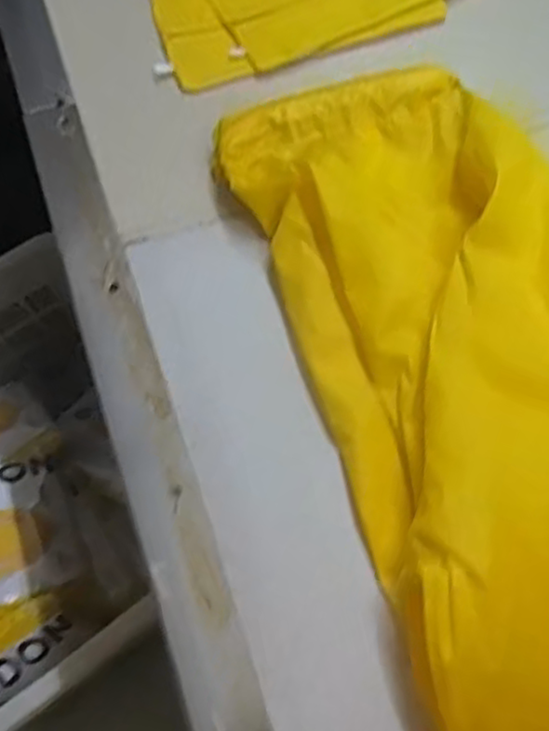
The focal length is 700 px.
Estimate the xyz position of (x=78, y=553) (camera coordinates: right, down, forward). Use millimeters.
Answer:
(-287, 280, 1044)

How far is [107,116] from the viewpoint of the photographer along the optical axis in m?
0.669

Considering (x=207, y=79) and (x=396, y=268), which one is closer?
(x=396, y=268)

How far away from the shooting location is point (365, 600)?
18.04 inches

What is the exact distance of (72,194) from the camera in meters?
0.626

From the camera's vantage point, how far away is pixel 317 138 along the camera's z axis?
0.602m

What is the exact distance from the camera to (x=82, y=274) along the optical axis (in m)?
0.592

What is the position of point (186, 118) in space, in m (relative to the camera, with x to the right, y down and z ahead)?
(-0.077, -0.220, 0.657)

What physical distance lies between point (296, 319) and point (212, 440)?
111 millimetres

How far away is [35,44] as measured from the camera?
0.717m

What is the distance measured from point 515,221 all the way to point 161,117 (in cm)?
33.5

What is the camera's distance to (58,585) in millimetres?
1000

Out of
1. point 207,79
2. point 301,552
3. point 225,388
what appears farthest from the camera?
point 207,79

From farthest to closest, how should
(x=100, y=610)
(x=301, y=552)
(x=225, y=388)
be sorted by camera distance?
(x=100, y=610)
(x=225, y=388)
(x=301, y=552)

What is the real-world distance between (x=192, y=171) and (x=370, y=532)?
0.350 m

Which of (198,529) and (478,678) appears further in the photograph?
(198,529)

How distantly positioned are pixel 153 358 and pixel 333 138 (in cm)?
23.9

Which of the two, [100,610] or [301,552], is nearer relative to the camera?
[301,552]

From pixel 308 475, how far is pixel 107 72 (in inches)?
17.18

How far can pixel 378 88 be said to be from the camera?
0.606m

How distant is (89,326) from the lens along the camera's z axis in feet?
1.894

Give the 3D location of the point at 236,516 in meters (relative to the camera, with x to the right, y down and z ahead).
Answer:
(-0.026, 0.108, 0.496)
